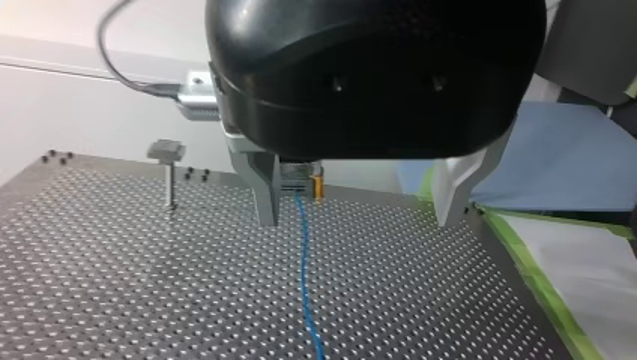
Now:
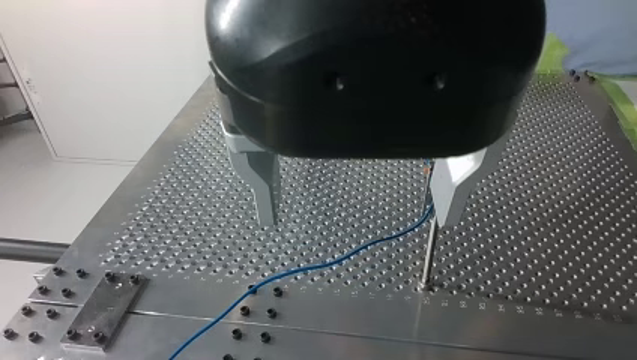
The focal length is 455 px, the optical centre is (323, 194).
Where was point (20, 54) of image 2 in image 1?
out of view
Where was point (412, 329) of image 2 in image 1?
out of view
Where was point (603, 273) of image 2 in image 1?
out of view
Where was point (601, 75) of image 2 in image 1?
[488, 208]
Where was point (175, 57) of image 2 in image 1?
[5, 136]
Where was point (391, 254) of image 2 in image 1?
out of view
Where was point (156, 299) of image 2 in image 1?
out of view
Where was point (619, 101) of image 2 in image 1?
[511, 239]
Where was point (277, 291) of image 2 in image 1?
out of view
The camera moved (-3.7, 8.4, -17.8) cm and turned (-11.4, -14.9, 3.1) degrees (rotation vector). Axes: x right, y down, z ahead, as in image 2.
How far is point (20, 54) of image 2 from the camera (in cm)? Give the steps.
Match in image 1: out of view, so can't triangulate
Estimated depth ≈ 168.3 cm
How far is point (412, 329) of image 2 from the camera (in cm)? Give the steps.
Match in image 1: out of view, so can't triangulate
Estimated depth ≈ 48.1 cm
